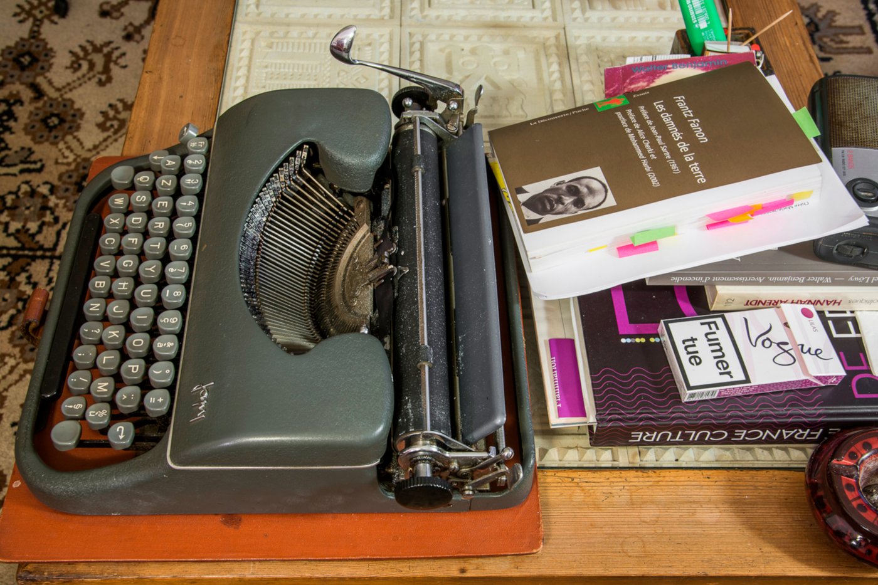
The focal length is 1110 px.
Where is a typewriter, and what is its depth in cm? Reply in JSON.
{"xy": [286, 318], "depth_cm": 67.1}
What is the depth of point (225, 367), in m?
0.600
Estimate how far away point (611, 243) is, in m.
0.698
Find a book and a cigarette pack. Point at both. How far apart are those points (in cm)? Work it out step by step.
Book: pixel (663, 182), depth ≈ 68.9 cm
Cigarette pack: pixel (750, 352), depth ≈ 69.0 cm
Difference in the image plane ≈ 11.9 cm
Depth difference = 69.0 − 68.9 = 0.1 cm
Straight-line distance = √(difference in the image plane² + depth difference²) = √(11.9² + 0.1²) = 11.9 cm
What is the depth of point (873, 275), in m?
0.700
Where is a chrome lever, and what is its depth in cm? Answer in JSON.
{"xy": [415, 77], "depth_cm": 70.9}
